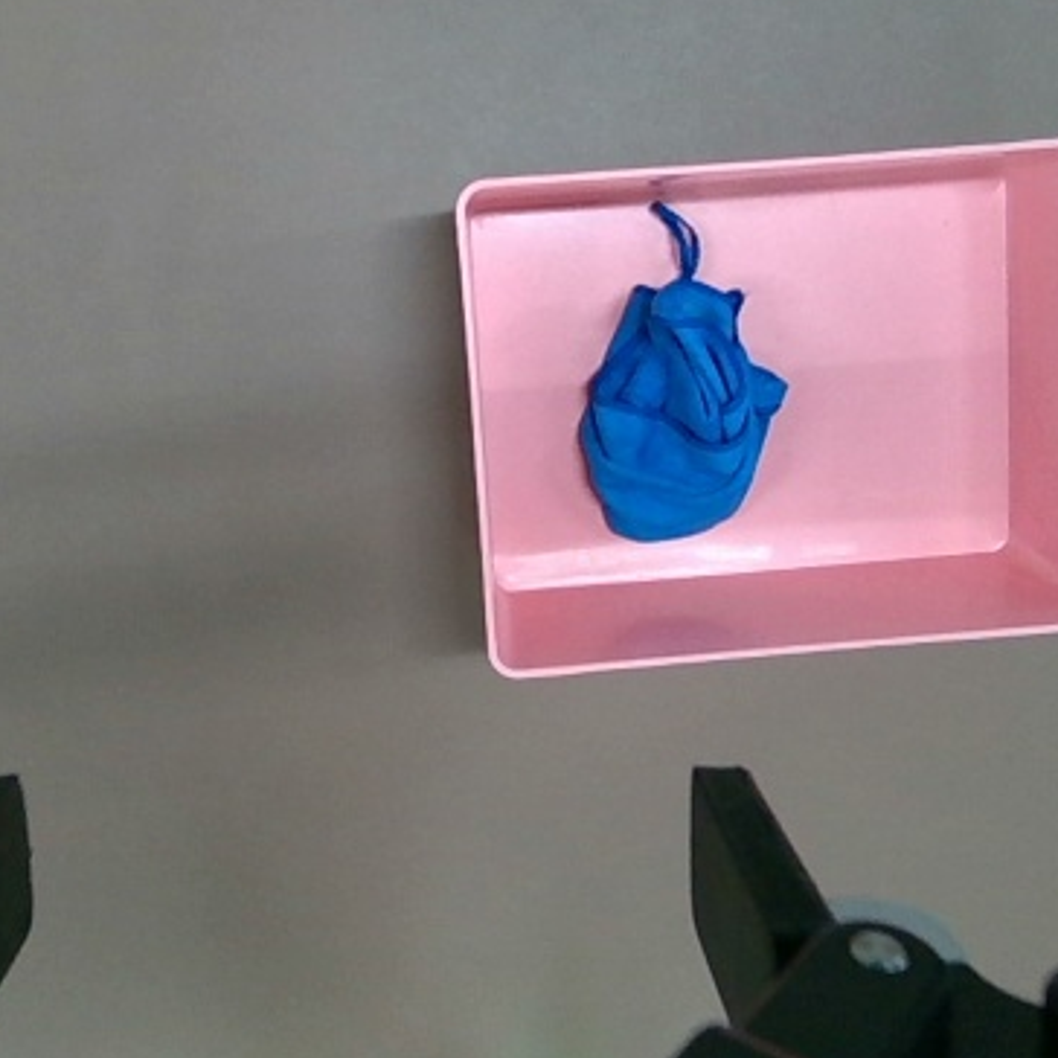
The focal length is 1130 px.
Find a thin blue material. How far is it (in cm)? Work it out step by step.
Pixel: (675, 422)
Opposite edges: (633, 539), (723, 291)
Span in pixels = sqrt((723 - 633)^2 + (539 - 291)^2) = 264 px
True span ≈ 14.6 cm
Depth = focal length * true span / span in pixels = 1130 * 14.6 / 264 = 62.5 cm
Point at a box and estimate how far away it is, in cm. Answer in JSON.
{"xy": [940, 306], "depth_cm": 62.2}
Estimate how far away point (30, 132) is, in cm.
60.0
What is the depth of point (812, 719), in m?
0.657
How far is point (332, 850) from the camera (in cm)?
66.5
